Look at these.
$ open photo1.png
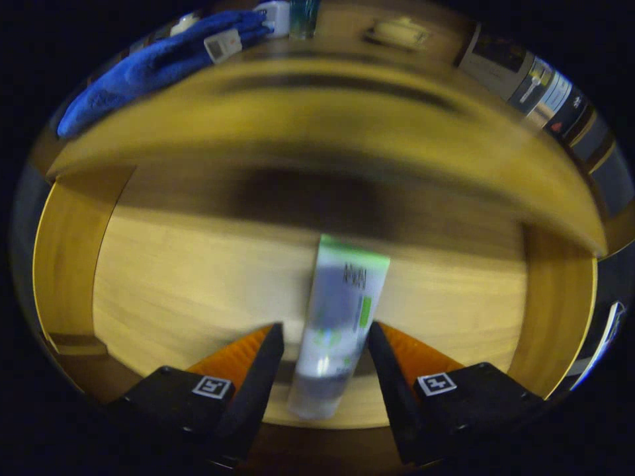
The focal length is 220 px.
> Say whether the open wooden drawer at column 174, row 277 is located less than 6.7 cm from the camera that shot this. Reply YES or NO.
NO.
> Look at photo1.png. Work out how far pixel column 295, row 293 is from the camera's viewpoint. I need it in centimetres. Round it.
15 cm.
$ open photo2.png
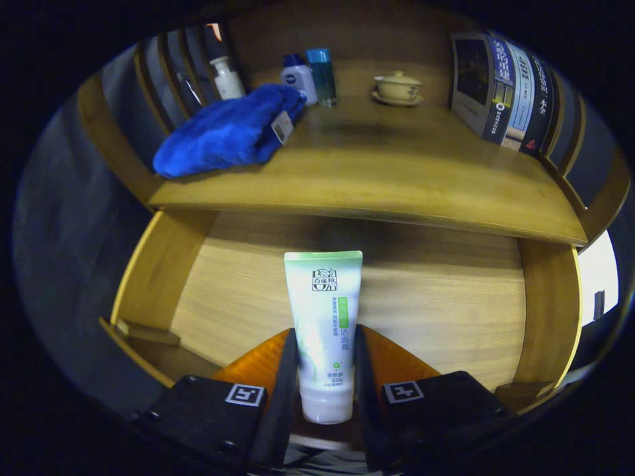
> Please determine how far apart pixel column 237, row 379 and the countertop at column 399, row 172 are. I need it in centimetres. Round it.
22 cm.
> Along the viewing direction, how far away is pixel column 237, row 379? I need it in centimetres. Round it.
7 cm.
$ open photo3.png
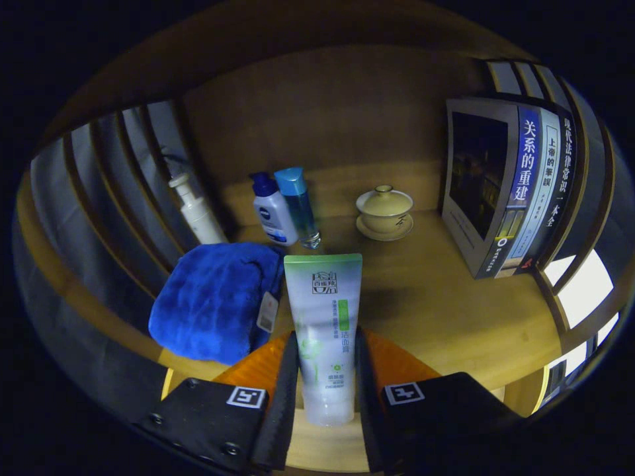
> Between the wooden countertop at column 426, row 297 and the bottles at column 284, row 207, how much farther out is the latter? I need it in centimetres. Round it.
10 cm.
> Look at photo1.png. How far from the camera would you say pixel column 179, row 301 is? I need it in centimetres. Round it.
14 cm.
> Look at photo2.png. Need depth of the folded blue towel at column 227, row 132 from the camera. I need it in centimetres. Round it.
18 cm.
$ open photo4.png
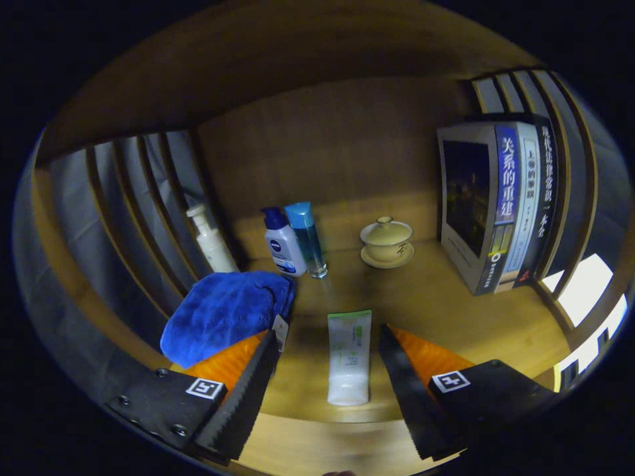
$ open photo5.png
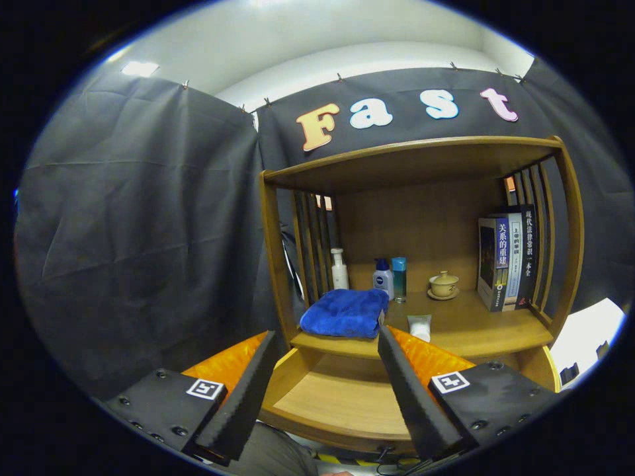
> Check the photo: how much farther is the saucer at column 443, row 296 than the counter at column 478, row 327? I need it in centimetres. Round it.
18 cm.
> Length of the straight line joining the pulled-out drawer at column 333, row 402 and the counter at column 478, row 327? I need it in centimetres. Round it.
36 cm.
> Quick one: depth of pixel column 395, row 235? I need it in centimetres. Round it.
65 cm.
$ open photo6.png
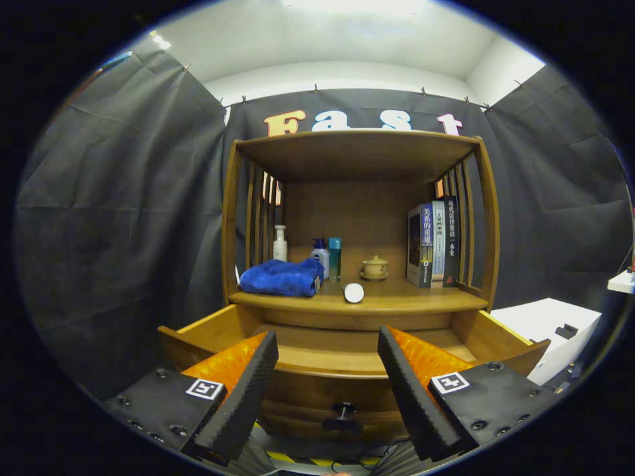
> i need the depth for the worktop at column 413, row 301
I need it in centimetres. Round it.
40 cm.
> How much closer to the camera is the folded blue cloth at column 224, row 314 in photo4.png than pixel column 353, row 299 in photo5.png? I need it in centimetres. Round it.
24 cm.
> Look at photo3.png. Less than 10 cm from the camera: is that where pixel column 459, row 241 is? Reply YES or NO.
NO.
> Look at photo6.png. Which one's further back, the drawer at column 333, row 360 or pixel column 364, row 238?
Pixel column 364, row 238.
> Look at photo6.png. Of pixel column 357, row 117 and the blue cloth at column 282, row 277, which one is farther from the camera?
Pixel column 357, row 117.
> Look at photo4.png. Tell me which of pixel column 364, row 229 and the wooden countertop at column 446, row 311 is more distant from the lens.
Pixel column 364, row 229.
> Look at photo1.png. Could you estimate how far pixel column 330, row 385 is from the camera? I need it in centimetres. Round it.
12 cm.
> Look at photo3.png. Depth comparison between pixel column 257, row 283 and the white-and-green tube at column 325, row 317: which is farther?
Pixel column 257, row 283.
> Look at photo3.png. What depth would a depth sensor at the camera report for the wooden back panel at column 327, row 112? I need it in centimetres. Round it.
29 cm.
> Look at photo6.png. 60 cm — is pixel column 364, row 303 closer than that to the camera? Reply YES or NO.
YES.
